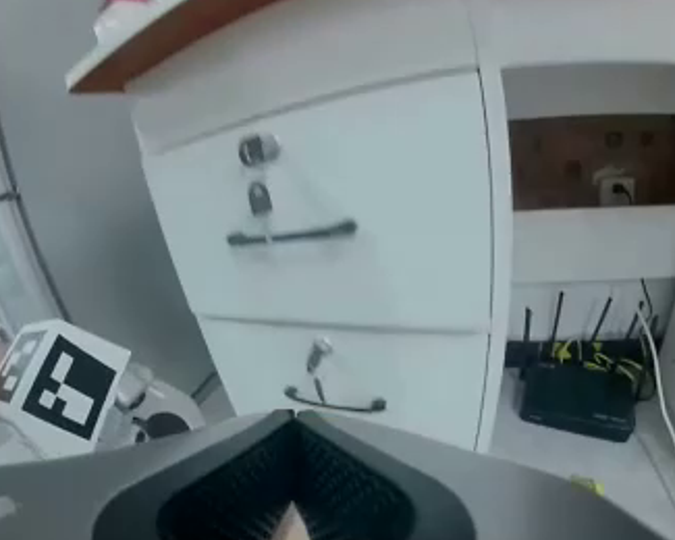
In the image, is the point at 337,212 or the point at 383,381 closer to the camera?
the point at 337,212

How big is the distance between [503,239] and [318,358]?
0.606 ft

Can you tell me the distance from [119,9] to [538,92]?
0.634 m

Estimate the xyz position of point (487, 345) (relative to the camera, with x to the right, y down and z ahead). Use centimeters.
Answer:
(12.0, 6.0, 24.1)

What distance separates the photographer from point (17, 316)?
1.442ft

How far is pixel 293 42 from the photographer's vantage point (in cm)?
18.8

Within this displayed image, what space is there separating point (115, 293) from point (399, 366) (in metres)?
0.658

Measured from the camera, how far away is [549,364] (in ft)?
2.281

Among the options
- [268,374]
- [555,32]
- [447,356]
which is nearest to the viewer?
[555,32]

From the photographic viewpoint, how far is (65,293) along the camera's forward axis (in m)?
0.509

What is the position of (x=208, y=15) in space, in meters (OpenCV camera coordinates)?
(-0.087, -0.180, 0.173)

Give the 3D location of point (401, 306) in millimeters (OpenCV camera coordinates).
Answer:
(51, 28, 246)

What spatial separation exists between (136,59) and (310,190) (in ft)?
0.618

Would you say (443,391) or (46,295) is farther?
(46,295)

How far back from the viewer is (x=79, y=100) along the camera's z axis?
500 millimetres

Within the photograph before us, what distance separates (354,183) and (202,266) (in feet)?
0.580

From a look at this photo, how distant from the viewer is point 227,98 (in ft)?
0.721

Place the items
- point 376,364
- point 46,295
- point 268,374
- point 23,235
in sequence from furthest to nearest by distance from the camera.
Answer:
point 46,295, point 23,235, point 268,374, point 376,364

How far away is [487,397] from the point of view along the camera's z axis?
26.3 cm

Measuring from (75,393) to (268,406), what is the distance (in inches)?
10.06

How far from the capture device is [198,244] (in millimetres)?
286

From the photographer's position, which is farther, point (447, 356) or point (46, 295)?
point (46, 295)

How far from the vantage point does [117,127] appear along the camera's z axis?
60.1cm
